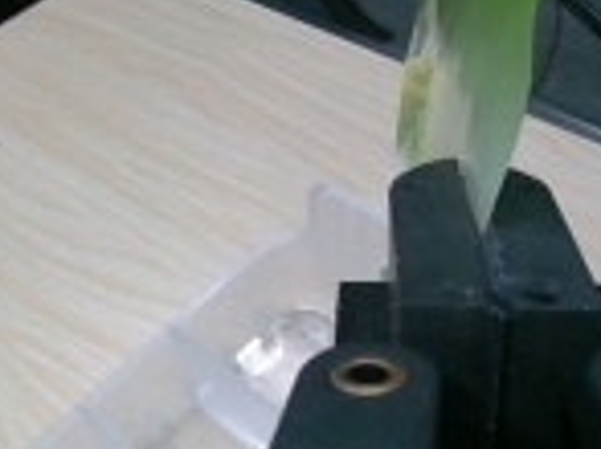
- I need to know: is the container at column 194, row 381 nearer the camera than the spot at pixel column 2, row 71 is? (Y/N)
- Y
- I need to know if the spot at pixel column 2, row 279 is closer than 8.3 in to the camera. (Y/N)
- N
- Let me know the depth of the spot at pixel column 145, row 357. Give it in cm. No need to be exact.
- 41 cm
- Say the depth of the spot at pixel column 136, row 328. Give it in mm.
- 489 mm
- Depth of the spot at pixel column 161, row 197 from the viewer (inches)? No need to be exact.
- 22 in
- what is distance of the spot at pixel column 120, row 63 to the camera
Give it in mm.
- 651 mm
